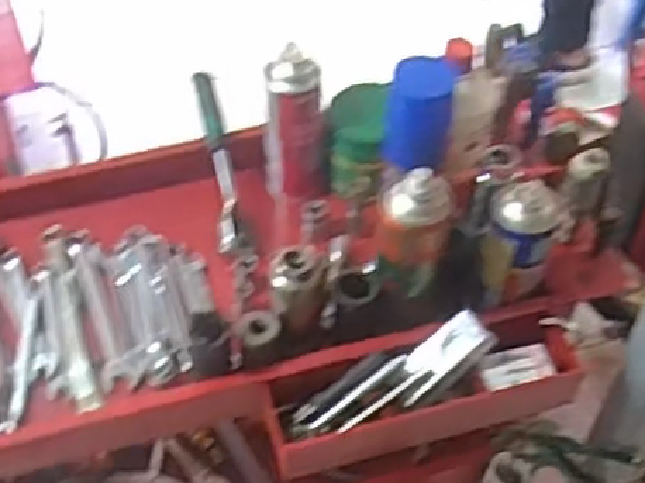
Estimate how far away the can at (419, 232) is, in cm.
87.2
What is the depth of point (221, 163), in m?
1.05
